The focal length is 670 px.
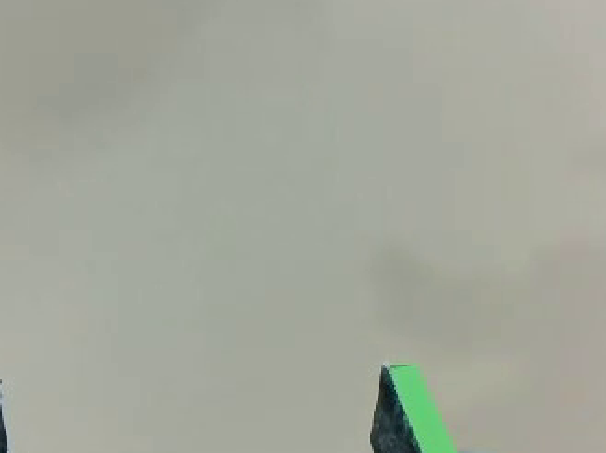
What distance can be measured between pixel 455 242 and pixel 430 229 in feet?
0.055

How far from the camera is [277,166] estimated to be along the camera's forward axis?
1.225 ft

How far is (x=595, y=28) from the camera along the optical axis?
1.249 feet

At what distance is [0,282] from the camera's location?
369 mm

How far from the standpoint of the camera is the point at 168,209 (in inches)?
14.62

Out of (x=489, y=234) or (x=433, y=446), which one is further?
(x=489, y=234)

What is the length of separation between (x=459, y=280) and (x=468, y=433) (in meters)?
0.090

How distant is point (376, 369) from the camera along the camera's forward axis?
371 millimetres

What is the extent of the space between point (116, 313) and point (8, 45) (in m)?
0.178

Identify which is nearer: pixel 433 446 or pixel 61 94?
pixel 433 446

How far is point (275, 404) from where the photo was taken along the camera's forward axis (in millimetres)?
370

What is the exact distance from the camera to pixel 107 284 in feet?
1.214

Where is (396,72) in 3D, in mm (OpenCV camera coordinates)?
(55, -88, 377)

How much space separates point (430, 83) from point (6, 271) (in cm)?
27.4

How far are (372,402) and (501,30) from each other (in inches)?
9.11

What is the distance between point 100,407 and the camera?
368 millimetres

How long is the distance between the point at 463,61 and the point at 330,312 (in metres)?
0.165

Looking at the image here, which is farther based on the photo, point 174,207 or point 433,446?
point 174,207

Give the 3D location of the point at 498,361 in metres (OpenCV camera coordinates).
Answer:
(0.114, 0.078, 0.372)

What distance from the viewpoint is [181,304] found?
37.0 centimetres

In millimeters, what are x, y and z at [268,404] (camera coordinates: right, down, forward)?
(-19, 101, 369)
